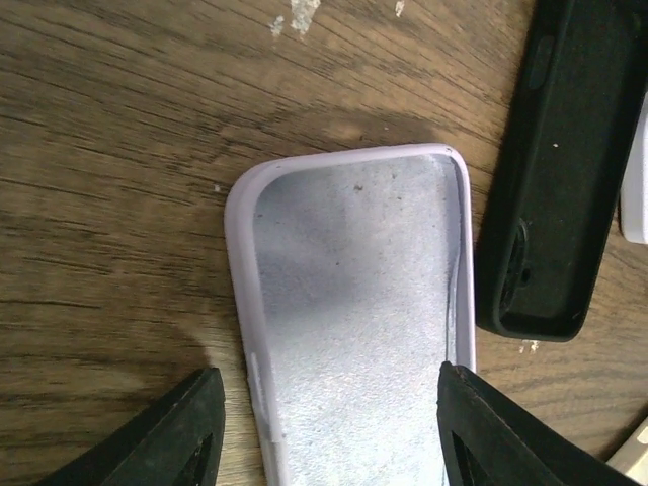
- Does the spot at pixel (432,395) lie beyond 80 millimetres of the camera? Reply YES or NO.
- YES
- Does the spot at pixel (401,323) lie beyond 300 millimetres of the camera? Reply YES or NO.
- NO
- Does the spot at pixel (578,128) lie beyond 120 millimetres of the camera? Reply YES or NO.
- YES
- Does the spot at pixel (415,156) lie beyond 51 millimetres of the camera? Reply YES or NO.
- YES
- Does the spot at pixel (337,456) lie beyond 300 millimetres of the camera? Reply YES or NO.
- NO
